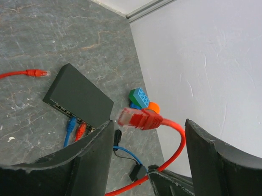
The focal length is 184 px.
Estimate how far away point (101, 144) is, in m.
0.105
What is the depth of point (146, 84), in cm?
79.7
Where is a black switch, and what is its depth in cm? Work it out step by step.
Position in the image: (79, 95)
Opposite edges: (54, 80), (110, 115)
Span in the image = sqrt((110 - 54)**2 + (115 - 80)**2) = 66 px
Actual span ~ 15.9 cm
Distance from the camera = focal length * actual span / span in the image = 184 * 15.9 / 66 = 44.3 cm
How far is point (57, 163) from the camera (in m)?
0.068
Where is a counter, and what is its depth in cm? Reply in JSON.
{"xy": [12, 50], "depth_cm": 33.2}
